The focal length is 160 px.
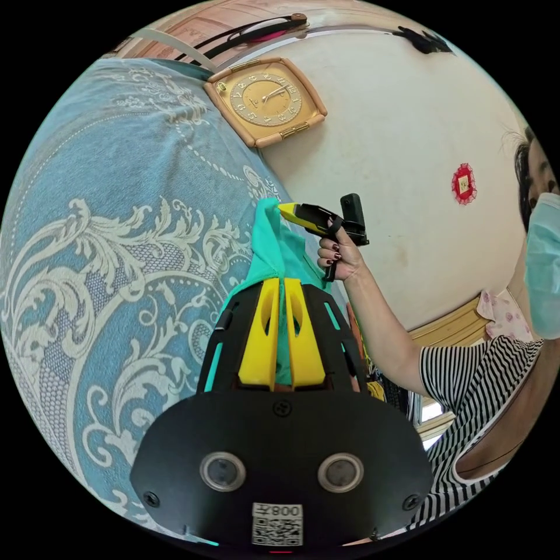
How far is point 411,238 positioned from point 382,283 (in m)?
0.51

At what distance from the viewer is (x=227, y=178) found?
33.1 cm

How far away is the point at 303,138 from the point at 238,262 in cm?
91.0

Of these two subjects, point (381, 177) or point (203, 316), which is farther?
point (381, 177)

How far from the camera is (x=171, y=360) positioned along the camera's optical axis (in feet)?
0.38

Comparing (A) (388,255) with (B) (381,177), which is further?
(A) (388,255)

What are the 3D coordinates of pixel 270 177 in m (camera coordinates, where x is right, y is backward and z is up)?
(-0.052, -0.679, 0.505)

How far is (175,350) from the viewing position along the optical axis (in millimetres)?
125

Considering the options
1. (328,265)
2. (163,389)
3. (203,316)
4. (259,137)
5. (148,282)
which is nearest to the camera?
(163,389)

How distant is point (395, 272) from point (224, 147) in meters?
1.57

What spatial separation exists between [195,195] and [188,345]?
8.76 inches

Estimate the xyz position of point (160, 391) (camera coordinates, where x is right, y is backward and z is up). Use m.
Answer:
(-0.100, -0.095, -0.088)

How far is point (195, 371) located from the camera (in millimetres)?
133

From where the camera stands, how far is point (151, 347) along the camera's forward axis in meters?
0.11

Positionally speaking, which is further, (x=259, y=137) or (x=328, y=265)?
(x=259, y=137)

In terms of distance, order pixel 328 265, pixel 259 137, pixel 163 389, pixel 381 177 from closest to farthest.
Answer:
pixel 163 389, pixel 328 265, pixel 259 137, pixel 381 177

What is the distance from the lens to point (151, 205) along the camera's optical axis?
14.2cm

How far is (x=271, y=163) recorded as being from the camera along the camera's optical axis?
0.81m

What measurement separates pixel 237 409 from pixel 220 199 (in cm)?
33.0

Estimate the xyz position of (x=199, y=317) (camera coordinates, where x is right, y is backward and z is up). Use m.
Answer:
(-0.090, -0.163, -0.036)

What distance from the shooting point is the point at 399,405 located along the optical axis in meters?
0.97

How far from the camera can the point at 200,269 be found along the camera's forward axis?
19.0 cm

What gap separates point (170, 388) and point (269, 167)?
38.26 inches
